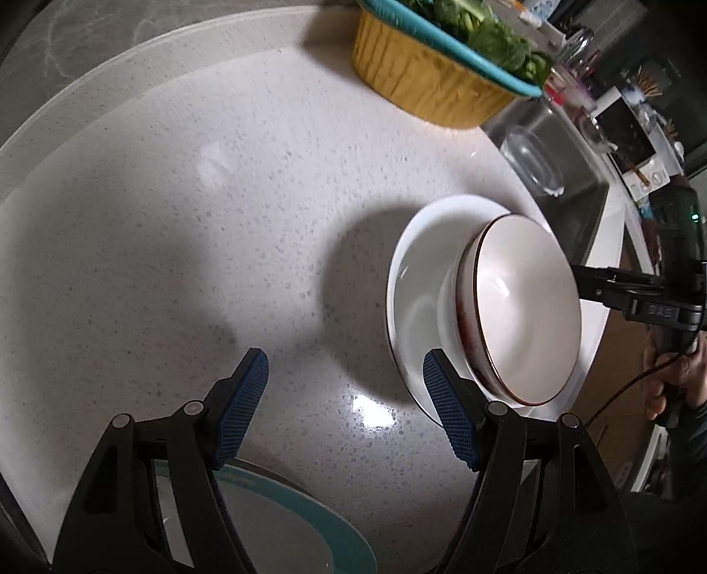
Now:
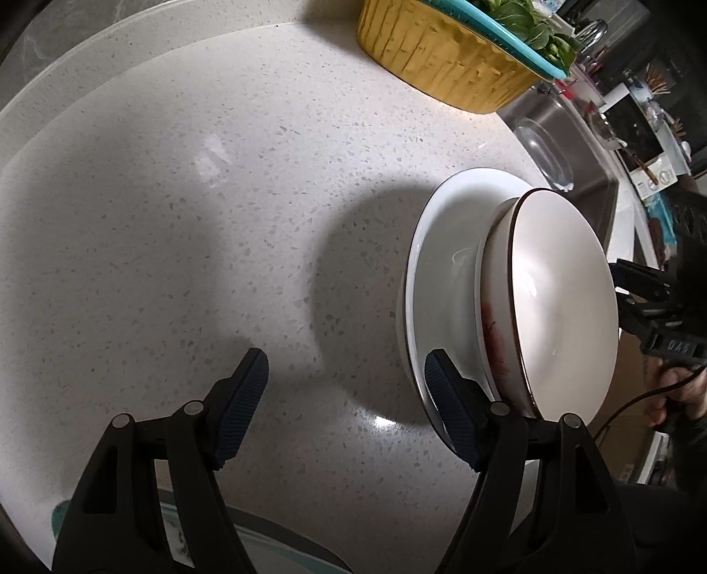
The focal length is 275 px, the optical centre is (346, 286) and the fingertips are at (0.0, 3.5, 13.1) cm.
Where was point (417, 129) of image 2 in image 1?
[402, 149]
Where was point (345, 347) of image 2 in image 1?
[339, 331]
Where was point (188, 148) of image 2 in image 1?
[209, 169]
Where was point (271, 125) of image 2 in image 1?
[279, 150]
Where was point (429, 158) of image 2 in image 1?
[412, 175]
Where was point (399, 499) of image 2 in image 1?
[387, 463]
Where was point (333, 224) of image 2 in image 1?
[330, 233]
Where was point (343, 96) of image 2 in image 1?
[338, 121]
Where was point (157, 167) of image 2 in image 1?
[184, 184]
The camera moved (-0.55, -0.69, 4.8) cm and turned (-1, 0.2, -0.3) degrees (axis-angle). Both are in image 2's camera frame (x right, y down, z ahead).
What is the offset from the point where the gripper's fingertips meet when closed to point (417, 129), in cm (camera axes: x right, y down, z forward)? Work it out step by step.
Same point in image 1: (402, 149)
Lens distortion: too large to triangulate
Depth: about 23.5 cm
Right of the camera: about 7.1 cm
Down from the camera: about -15.7 cm
From the fingertips = (right, down, depth) - fingertips = (7.1, -15.7, 23.5) - (0.0, 3.5, 13.1) = (7.1, -19.2, 10.4) cm
If I closed now, would that point be between the fingertips? no
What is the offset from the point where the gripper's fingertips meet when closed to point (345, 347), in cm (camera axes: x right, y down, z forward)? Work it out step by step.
Same point in image 1: (339, 331)
Lens distortion: small
With the camera's turn undone = (339, 331) rotated by (1, -0.2, 0.3) degrees = (338, 326)
Parallax in y = 326 - 347 = -21 px
Pixels from centre = 326 - 286 = 40 px
Depth = (focal length * move down - pixels from centre * move ahead) / parallax = (275 * (-0.69) - 40 * 4.8) / (-21) = (-189.75 - 192) / (-21) = -381.75 / (-21) = 18.2 cm
Right of the camera = (x - centre x) * depth / focal length = (345 - 346) * 18.2 / 275 = -0.1 cm
Down from the camera = (y - centre y) * depth / focal length = (347 - 286) * 18.2 / 275 = 4.0 cm
From the fingertips = (right, down, depth) - fingertips = (-0.1, 4.0, 18.2) - (0.0, 3.5, 13.1) = (-0.1, 0.5, 5.1) cm
If I closed now, would that point be between the fingertips? no
